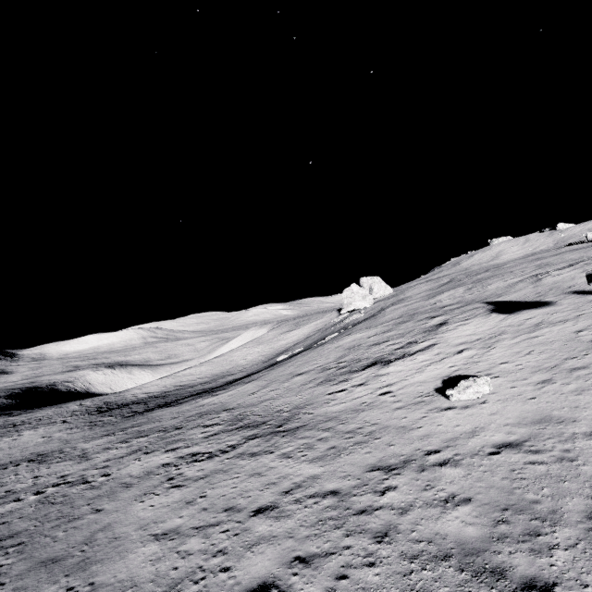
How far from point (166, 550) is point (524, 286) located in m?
32.5

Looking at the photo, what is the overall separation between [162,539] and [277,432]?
7031 millimetres

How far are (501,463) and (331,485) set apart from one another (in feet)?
17.9

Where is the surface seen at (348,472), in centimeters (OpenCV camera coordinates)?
(193, 649, 1091)

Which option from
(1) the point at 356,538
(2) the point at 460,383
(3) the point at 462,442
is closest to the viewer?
(1) the point at 356,538

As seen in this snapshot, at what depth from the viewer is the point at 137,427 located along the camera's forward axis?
90.9ft

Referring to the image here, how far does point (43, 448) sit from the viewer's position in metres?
29.7

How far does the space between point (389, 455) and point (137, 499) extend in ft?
37.9

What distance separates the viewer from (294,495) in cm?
1056

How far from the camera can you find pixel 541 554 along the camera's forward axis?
6.21 metres

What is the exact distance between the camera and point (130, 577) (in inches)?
354

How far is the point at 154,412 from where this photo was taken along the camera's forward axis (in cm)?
3431

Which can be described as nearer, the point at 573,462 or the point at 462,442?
the point at 573,462

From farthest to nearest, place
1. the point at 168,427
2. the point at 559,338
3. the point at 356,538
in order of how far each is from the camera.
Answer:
the point at 168,427 → the point at 559,338 → the point at 356,538

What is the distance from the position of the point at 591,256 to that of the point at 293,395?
105 ft

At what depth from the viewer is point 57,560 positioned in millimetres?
10734

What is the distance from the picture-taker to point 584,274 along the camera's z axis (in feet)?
79.8

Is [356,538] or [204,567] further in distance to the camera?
[204,567]

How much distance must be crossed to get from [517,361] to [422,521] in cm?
1059

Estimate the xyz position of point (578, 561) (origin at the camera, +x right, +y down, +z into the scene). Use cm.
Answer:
(562, 527, 588)

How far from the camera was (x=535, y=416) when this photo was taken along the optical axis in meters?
10.5

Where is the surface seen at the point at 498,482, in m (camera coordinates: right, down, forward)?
(5.69, 5.24, 8.33)

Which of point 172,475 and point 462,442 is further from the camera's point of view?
point 172,475
